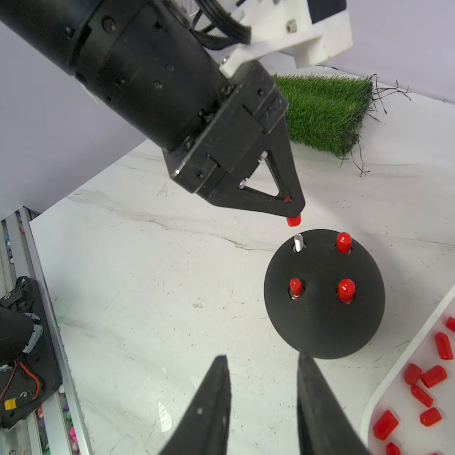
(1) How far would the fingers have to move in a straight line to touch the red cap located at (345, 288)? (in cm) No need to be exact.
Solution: 12
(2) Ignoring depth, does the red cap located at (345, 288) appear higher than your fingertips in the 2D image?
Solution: yes
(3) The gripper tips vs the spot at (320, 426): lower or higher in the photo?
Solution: higher
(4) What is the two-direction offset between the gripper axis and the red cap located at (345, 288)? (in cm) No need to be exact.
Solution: 6 right; 4 down
